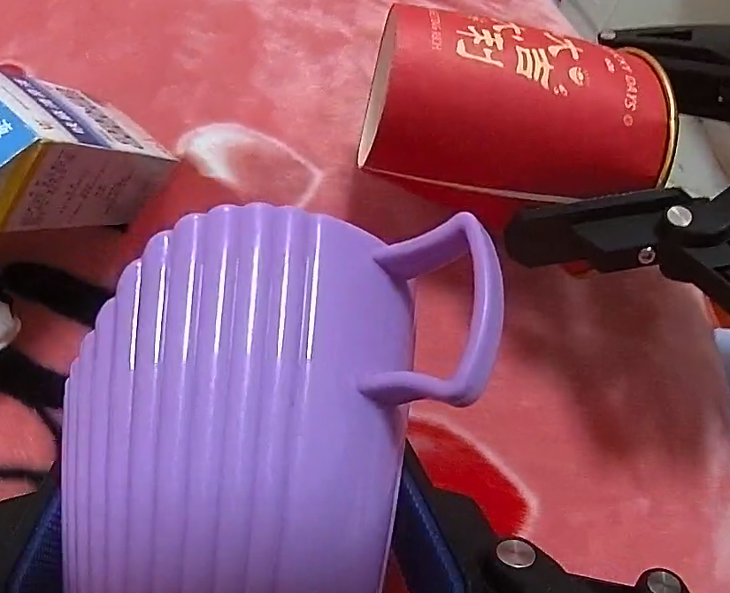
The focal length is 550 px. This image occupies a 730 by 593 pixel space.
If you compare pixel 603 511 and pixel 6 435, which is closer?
pixel 6 435

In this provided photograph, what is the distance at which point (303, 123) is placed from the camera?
198 mm

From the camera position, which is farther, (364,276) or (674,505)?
(674,505)

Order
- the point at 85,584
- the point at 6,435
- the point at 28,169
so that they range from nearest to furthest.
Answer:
the point at 85,584 → the point at 28,169 → the point at 6,435

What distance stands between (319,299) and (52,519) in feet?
0.19

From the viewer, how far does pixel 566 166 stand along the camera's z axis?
136 millimetres

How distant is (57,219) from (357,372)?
0.09 m

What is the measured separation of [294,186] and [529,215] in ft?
0.26

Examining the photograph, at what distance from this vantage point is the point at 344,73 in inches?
8.78

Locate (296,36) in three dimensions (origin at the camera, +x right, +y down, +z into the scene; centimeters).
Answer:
(-2.6, -12.0, 23.1)

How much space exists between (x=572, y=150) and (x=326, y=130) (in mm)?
98

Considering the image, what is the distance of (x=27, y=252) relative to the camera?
0.14m

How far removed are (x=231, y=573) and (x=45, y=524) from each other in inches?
1.41

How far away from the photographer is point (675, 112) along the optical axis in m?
0.13

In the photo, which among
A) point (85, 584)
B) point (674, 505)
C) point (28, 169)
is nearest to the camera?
point (85, 584)

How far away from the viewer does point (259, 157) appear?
18.3 centimetres

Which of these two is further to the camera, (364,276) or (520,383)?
(520,383)

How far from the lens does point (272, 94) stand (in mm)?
203

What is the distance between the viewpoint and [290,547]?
6.4cm

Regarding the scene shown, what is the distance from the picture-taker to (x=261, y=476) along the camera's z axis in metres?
0.07

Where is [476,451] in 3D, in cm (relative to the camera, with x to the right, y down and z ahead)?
(3.3, 4.3, 15.0)

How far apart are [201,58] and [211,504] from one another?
0.642 feet

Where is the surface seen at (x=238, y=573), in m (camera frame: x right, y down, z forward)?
(-0.015, 0.035, 0.062)
